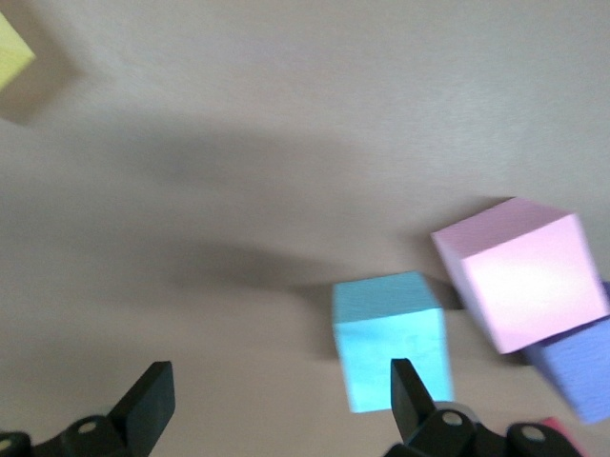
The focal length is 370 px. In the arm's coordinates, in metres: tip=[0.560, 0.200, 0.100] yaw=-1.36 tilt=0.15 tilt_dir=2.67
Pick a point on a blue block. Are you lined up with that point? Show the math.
Blue block: pixel (386, 316)
Going straight down, the gripper lands at: (304, 279)
Gap right in the image ≈ 0.053 m
Gap up in the image ≈ -0.002 m
Image right, in the arm's axes = (cos(yaw), sin(yaw)) = (cos(-1.36), sin(-1.36)) = (0.209, -0.978)
Image up, in the arm's axes = (-sin(yaw), cos(yaw)) = (0.978, 0.209)
Move = gap right · image right + gap up · image up = 0.053 · (0.209, -0.978) + (-0.002) · (0.978, 0.209) = (0.009, -0.052) m
New position = tip + move = (0.560, 0.200) + (0.009, -0.052) = (0.569, 0.148) m
Distance to move = √(0.009² + (-0.052)²) = 0.053 m
Lined up (within 0.02 m)? 0.053 ≥ 0.02, so no
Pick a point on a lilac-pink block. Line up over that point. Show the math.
Lilac-pink block: pixel (518, 259)
Going straight down, the gripper lands at: (304, 279)
Gap right in the image ≈ 0.120 m
Gap up in the image ≈ 0.035 m
Image right, in the arm's axes = (cos(yaw), sin(yaw)) = (cos(-1.36), sin(-1.36)) = (0.209, -0.978)
Image up, in the arm's axes = (-sin(yaw), cos(yaw)) = (0.978, 0.209)
Move = gap right · image right + gap up · image up = 0.120 · (0.209, -0.978) + 0.035 · (0.978, 0.209) = (0.059, -0.110) m
New position = tip + move = (0.560, 0.200) + (0.059, -0.110) = (0.619, 0.090) m
Distance to move = √(0.059² + (-0.110)²) = 0.125 m
Already lined up (within 0.02 m)? 0.125 ≥ 0.02, so no
